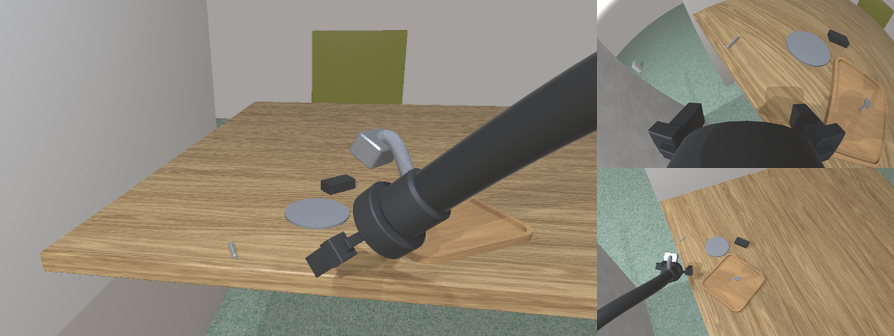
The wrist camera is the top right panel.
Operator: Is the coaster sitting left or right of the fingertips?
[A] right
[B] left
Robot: A
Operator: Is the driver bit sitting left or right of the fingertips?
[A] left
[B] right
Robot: A
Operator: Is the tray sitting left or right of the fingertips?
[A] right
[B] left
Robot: A
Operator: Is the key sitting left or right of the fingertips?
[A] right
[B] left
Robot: A
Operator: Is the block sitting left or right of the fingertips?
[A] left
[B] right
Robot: B
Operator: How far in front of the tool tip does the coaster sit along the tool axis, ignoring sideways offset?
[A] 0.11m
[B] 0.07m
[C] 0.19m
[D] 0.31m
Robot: A
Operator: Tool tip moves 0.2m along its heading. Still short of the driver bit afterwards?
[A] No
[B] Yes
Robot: A
